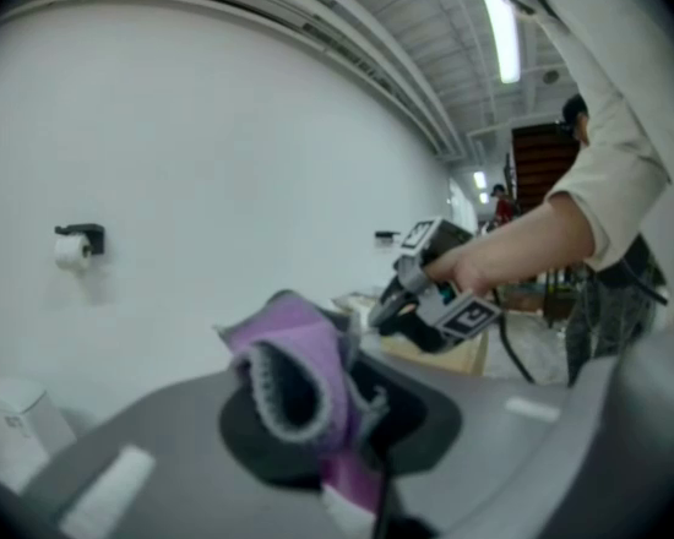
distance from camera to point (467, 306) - 159mm
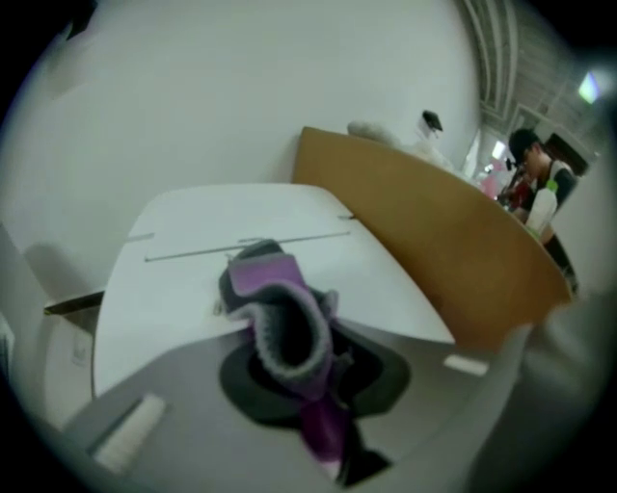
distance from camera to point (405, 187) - 217mm
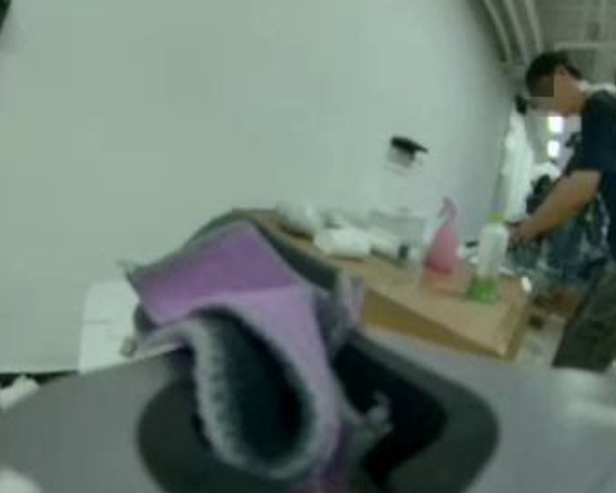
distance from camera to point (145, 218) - 711mm
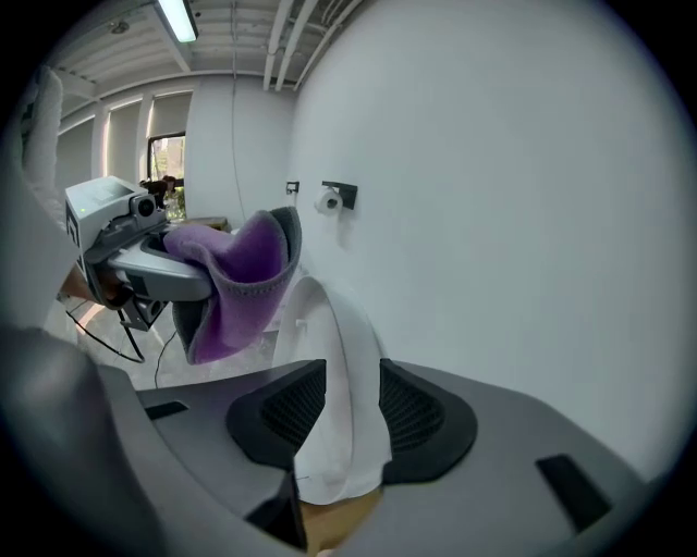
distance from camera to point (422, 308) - 395mm
